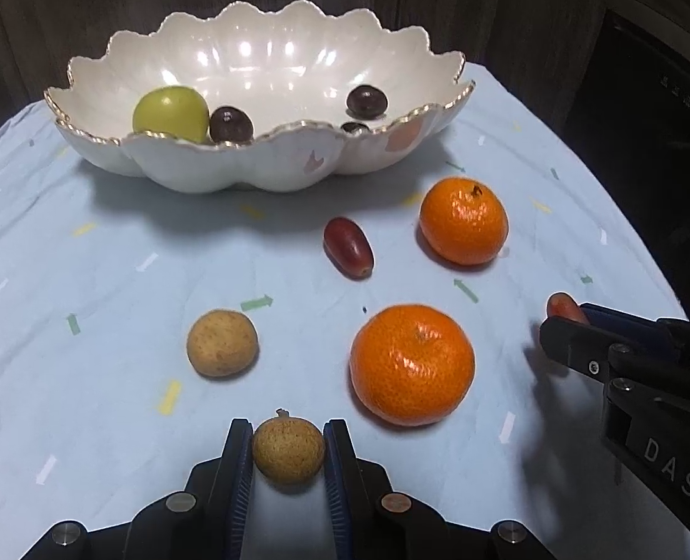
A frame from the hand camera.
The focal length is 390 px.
Input: How far does the dark round grape at (230, 125) sit from the green fruit at (171, 115)? I need it in millimeters.
Output: about 39 millimeters
Input: Distance of the pale blue tablecloth at (41, 297) from the lens? I need it in millimeters.
Output: about 152 millimeters
Input: Between the large mandarin at (412, 364) and the dark red oblong grape at (347, 246), how far is it? I need it in millimeters.
Output: about 75 millimeters
Input: how much farther is the green fruit at (171, 115) compared to the white scalloped bowl at (229, 172)
I need it in millimeters.
Output: about 29 millimeters
Input: How much farther off is the dark red oblong grape at (347, 246) than the small tan longan at (288, 457)? I need it in millimeters.
Output: about 81 millimeters
Input: Could you estimate how far the smaller mandarin at (464, 221) is from the camera? I need it in millimeters.
Output: about 177 millimeters
Input: Which lies at the greater depth: the dark round grape at (230, 125) or the large mandarin at (412, 364)?
Output: the dark round grape
